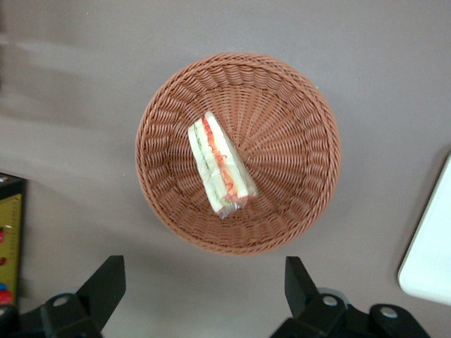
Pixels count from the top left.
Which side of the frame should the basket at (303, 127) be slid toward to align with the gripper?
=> left
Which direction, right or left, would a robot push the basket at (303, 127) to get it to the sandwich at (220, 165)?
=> left
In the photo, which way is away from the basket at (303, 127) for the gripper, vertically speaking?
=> down
